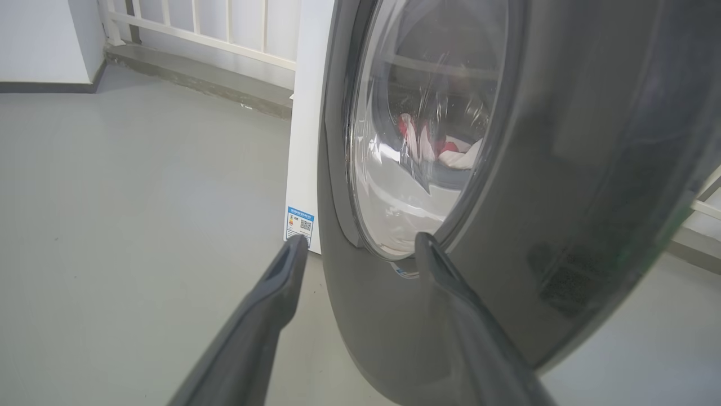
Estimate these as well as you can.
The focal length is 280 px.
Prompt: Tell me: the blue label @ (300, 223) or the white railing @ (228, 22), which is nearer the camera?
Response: The blue label

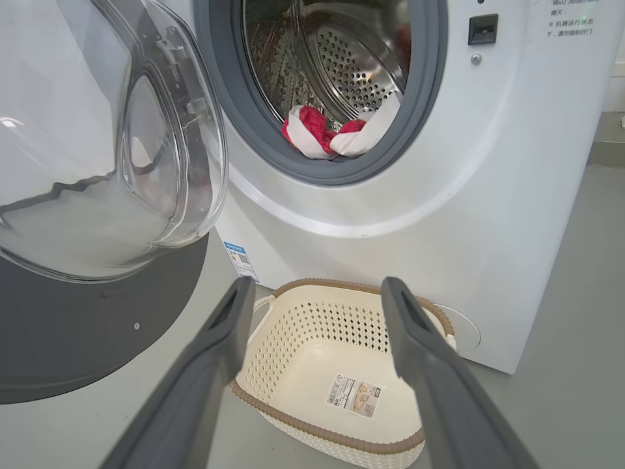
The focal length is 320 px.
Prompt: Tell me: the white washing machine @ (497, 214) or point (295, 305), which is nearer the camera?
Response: The white washing machine @ (497, 214)

